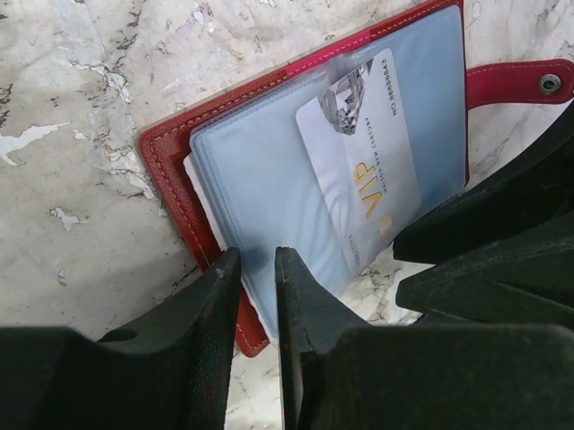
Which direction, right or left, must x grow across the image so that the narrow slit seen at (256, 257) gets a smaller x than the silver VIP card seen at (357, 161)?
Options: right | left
right
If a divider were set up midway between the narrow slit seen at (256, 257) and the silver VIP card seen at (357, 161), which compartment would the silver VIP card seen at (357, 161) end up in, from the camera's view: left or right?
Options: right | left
right
